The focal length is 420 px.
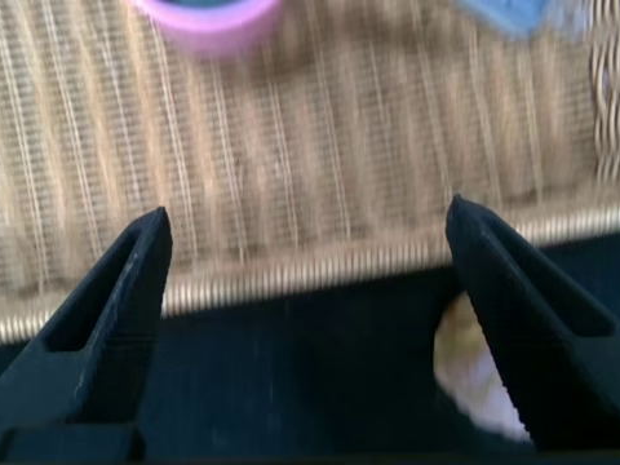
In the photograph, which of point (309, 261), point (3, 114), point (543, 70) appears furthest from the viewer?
point (543, 70)

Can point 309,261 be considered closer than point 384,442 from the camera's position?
Yes

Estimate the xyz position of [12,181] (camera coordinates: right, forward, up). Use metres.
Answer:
(-0.167, 0.219, 0.029)

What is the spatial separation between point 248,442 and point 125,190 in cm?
16.6

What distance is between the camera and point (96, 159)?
223mm

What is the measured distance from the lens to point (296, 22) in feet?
0.756

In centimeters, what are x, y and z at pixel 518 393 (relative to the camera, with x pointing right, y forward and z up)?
(4.4, 9.2, -3.4)

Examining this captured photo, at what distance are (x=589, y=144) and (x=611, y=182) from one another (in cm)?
2.8

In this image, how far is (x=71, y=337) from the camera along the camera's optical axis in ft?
0.255

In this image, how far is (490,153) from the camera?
0.820ft

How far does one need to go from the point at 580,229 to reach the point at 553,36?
12.3 cm

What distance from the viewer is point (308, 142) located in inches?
9.28

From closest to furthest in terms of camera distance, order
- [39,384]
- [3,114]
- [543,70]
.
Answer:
1. [39,384]
2. [3,114]
3. [543,70]

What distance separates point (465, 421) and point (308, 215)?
0.526 feet

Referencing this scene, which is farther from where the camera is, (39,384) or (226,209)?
(226,209)

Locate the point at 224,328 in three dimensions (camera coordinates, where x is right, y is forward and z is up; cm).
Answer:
(-5.2, 24.5, -5.7)

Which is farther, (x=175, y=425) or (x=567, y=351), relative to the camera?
(x=175, y=425)

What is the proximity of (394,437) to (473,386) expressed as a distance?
2.64 inches

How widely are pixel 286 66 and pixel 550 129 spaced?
0.158 meters

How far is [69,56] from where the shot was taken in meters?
0.218

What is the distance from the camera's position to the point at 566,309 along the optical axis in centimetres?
8.9

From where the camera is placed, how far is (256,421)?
249 millimetres

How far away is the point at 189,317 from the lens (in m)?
0.243
